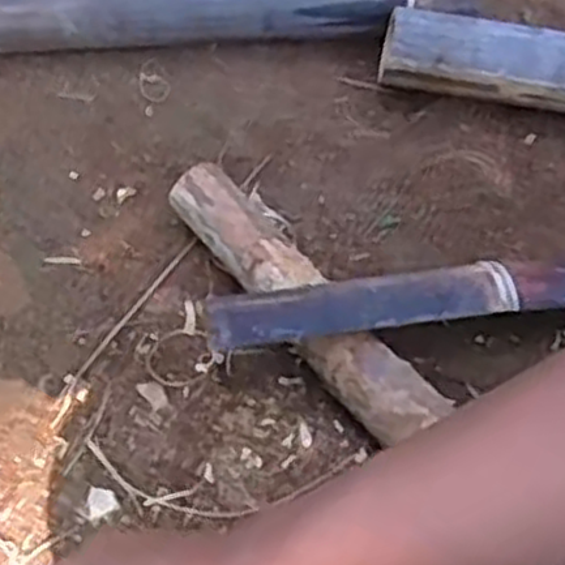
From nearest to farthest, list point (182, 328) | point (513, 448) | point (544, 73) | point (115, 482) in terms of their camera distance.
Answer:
point (513, 448), point (115, 482), point (182, 328), point (544, 73)

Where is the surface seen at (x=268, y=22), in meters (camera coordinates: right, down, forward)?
(-0.016, -0.283, 1.007)

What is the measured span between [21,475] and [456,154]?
1.799ft

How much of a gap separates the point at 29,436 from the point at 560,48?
2.134 ft

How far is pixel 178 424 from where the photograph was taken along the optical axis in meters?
0.809

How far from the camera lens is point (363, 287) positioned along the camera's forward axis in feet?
2.618

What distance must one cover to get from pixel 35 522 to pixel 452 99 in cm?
61.4

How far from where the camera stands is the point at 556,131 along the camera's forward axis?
1.020 meters

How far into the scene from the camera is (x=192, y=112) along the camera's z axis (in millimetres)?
1008

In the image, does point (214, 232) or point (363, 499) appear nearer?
point (363, 499)

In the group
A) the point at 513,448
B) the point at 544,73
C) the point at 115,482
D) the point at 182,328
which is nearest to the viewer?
the point at 513,448

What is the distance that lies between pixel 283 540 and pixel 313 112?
70.4 cm

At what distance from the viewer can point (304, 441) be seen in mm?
806

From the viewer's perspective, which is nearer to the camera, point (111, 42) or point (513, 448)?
point (513, 448)

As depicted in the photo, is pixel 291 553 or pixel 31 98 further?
pixel 31 98

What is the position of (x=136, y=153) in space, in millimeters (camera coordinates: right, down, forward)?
(-155, -137, 976)

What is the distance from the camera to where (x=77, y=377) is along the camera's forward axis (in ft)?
2.722

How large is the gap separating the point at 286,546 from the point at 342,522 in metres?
0.024

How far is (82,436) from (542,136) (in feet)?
1.895

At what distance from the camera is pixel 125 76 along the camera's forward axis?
1.033m

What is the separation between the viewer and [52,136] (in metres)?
0.985

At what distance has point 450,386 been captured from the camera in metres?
0.851

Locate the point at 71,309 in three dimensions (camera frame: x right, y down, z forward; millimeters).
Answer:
(-200, 26, 869)
